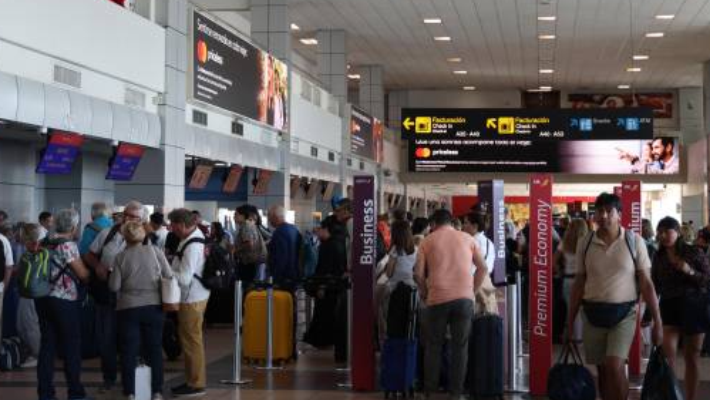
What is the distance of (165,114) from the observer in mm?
15863

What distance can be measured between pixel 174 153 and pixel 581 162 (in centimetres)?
1326

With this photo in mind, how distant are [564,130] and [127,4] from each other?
14.3m

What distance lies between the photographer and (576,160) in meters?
26.7

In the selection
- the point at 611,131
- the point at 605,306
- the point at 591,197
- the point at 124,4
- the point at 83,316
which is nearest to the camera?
the point at 605,306

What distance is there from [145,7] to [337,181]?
11883 mm

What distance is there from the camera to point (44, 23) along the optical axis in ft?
41.2

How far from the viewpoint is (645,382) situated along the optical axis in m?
6.58

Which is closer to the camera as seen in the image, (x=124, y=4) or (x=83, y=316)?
(x=83, y=316)

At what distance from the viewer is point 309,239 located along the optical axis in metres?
14.8

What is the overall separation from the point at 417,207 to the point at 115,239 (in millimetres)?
33169

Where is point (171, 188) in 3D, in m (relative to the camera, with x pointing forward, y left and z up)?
(15.95, 2.64, 0.16)

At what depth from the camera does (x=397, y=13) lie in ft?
78.6

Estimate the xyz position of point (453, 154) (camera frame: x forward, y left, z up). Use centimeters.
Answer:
(2693, -239, 111)

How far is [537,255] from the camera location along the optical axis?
8996mm

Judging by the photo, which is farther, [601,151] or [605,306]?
[601,151]

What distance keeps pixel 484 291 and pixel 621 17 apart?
1663 centimetres

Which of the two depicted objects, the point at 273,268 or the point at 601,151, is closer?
the point at 273,268

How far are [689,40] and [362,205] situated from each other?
20120 mm

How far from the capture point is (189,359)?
9.03m

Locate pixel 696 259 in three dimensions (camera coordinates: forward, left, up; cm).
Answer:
(770, -237, -42)

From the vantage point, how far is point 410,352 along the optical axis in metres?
9.04

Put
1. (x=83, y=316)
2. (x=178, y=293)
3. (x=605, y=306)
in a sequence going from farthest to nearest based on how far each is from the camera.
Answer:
(x=83, y=316) > (x=178, y=293) > (x=605, y=306)
